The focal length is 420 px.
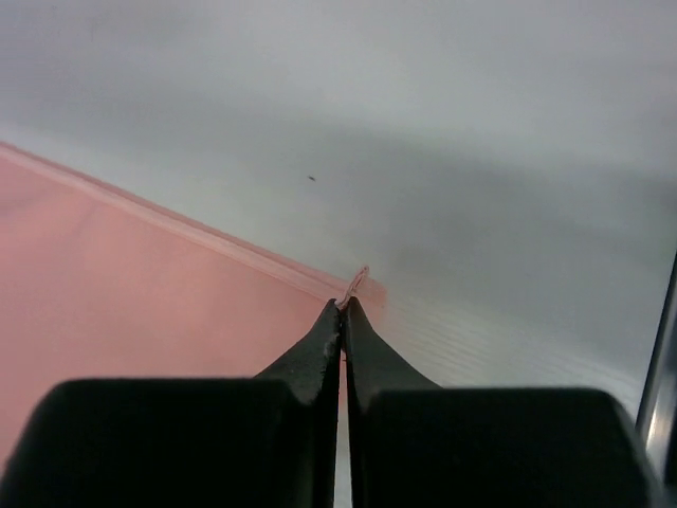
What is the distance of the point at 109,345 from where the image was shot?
0.702 ft

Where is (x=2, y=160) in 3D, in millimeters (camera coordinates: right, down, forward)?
(-222, -62, 267)

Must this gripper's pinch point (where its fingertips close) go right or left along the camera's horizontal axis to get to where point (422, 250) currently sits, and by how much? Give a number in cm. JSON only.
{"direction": "right", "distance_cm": 4.0}

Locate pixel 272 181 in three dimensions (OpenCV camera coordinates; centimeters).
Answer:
(-4.0, -4.1, 22.9)

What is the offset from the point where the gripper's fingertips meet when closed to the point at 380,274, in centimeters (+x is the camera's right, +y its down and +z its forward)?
(1.9, -0.9, 5.4)

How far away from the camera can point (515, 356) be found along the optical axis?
0.182 m

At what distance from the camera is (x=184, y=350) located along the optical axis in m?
0.207

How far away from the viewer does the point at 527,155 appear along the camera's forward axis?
0.210m

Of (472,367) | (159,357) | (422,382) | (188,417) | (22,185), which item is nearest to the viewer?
(188,417)

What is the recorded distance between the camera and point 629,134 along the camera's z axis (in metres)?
0.205

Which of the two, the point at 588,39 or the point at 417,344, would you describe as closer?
the point at 417,344

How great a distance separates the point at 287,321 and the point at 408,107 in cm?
13.4

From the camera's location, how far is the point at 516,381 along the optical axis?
0.179 m

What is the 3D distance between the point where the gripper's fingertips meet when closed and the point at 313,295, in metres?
0.058

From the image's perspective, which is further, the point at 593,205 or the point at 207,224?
the point at 207,224

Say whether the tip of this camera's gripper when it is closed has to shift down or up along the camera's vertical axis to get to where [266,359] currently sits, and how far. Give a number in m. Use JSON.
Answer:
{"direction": "down", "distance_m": 0.031}

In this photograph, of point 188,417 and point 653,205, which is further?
point 653,205

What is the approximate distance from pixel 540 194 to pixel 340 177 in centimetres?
10.1

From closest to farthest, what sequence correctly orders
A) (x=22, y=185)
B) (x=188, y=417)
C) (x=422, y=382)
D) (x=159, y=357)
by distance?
1. (x=188, y=417)
2. (x=422, y=382)
3. (x=159, y=357)
4. (x=22, y=185)

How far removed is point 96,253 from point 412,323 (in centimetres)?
17.9

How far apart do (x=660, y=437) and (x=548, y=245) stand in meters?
0.089

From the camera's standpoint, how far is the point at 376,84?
238mm

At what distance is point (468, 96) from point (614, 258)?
0.111m

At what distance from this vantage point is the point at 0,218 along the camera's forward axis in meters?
0.251

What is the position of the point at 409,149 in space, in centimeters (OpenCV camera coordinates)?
(3.5, -5.7, 22.2)

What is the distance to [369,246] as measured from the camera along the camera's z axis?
20.9cm

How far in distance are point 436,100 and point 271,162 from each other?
0.322 ft
